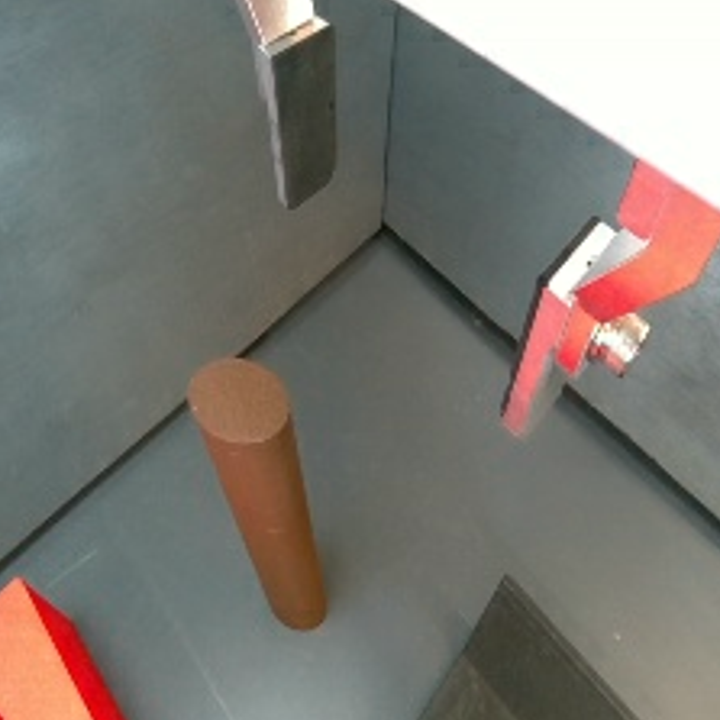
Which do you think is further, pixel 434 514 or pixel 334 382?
pixel 334 382

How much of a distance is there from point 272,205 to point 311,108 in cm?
24.1

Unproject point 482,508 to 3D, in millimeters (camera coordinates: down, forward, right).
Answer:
(68, 304, 75)

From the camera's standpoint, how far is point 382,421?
1.101 ft

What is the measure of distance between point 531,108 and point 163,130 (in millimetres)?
247

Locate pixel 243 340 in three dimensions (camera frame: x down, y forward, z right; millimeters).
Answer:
(-10, 356, -81)

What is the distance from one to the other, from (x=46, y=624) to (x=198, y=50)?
10.63 inches

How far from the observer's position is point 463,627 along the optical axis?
0.889ft

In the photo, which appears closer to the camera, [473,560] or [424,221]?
[473,560]

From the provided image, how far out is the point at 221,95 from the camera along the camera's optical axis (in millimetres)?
345

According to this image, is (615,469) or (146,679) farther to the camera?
(615,469)

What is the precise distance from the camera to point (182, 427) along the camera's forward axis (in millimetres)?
337

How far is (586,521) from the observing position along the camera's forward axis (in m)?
0.298

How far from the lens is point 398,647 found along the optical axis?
268mm

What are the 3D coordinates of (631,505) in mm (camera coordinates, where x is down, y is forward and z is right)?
(67, 302, 166)

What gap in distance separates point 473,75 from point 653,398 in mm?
213

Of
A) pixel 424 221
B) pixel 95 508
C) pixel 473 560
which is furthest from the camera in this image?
pixel 424 221

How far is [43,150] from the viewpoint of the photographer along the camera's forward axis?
296 mm

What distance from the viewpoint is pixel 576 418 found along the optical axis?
33.2cm

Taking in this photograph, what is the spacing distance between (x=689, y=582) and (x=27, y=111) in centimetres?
42.7

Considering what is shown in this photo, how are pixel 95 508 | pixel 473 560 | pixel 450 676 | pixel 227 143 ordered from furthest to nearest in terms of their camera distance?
pixel 227 143 → pixel 95 508 → pixel 473 560 → pixel 450 676

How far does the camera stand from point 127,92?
12.51 inches

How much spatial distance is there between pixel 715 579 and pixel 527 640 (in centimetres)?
12.8
